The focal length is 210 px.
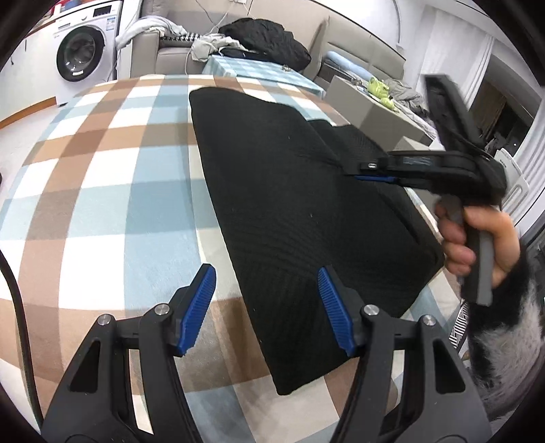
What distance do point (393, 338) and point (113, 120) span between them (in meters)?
0.443

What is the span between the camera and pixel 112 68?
49.46 inches

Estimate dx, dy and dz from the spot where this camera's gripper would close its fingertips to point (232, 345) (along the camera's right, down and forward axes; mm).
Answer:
(-25, 65, 14)

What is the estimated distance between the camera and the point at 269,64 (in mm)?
1436

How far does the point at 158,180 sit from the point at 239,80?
0.493m

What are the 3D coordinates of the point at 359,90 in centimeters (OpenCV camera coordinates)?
(49.0, -66.1, 88.7)

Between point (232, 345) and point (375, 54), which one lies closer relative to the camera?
point (232, 345)

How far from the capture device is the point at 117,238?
0.167 meters

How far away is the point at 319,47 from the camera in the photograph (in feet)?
7.660

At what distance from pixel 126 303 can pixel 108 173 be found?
0.167 metres

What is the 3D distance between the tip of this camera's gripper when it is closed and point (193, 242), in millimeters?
92

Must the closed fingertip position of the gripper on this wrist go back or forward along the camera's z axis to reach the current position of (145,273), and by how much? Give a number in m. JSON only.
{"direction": "forward", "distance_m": 0.028}

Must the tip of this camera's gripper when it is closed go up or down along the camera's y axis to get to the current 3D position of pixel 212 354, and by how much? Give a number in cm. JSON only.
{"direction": "down", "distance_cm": 7.0}

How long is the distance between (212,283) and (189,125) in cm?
29.2

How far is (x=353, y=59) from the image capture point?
255.1 cm

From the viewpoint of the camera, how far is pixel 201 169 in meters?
0.258

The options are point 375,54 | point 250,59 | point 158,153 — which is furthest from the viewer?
point 375,54

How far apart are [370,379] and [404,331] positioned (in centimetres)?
3.2

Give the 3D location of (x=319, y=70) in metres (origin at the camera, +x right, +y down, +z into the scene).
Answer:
(0.808, -2.185, 2.542)

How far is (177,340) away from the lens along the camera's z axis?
0.209ft

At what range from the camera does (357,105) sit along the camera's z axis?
844 millimetres

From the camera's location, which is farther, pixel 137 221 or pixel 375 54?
pixel 375 54

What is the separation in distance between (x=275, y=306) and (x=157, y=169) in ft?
0.700

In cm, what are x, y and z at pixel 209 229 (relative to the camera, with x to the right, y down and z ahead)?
(-5.5, 1.2, 20.7)

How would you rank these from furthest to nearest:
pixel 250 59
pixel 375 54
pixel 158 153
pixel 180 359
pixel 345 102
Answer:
pixel 375 54, pixel 250 59, pixel 345 102, pixel 158 153, pixel 180 359

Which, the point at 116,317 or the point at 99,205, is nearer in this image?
the point at 116,317

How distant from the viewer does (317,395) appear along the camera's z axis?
127mm
